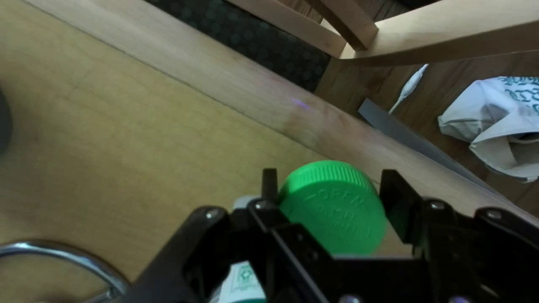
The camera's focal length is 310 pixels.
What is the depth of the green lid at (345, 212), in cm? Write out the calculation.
Real size ≈ 5.8 cm
Endpoints: (293, 170), (381, 241)
Size in the image = √((381 - 293)² + (241 - 170)²) = 113 px
Depth = focal length × real size / size in the image = 310 × 5.8 / 113 = 15.9 cm
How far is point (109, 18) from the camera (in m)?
0.16
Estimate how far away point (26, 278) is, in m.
0.23
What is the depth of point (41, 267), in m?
0.22
